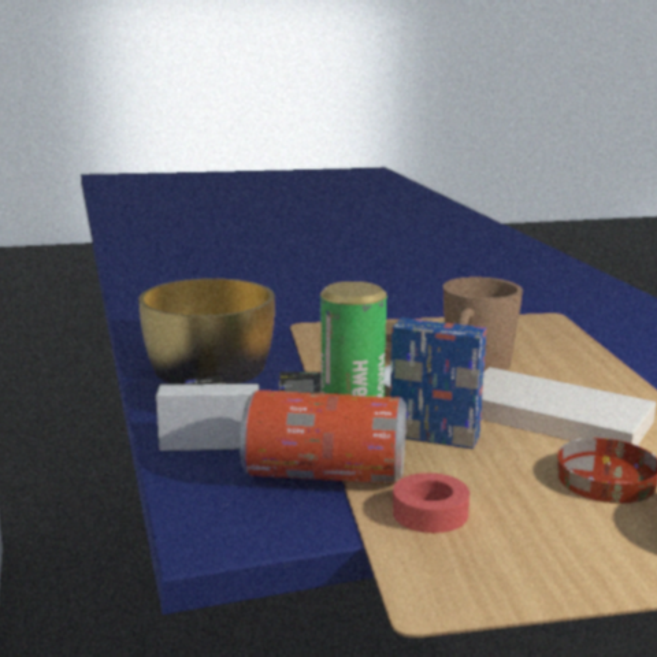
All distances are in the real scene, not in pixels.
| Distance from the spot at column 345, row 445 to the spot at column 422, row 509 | 80 millimetres |
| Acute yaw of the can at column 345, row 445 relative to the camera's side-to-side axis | 8° |
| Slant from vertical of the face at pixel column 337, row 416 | 53° |
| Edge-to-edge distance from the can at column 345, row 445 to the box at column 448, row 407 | 38 millimetres |
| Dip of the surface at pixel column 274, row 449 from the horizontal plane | 86° |
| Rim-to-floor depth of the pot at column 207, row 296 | 72 millimetres |
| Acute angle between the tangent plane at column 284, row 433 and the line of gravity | 27° |
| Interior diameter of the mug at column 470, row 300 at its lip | 72 millimetres |
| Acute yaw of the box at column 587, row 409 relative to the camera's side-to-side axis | 32° |
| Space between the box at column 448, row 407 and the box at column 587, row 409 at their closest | 34 millimetres |
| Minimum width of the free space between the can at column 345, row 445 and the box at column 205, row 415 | 11 millimetres |
